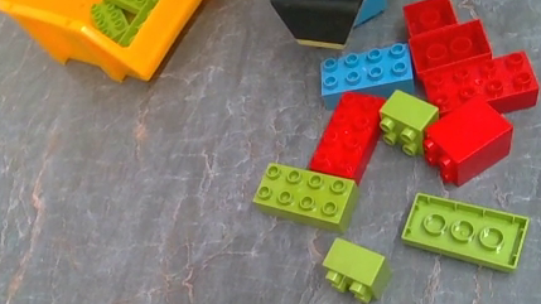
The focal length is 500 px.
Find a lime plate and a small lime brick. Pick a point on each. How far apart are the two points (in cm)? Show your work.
Lime plate: pixel (463, 232), depth ≈ 29.1 cm
Small lime brick: pixel (354, 270), depth ≈ 28.2 cm
Gap across the image ≈ 6.9 cm
Depth gap = 29.1 − 28.2 = 0.9 cm
Distance = √(gap across the image² + depth gap²) = √(6.9² + 0.9²) = 7.0 cm
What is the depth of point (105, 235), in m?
0.40
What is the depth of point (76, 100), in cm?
48.4
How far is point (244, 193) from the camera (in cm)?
36.8
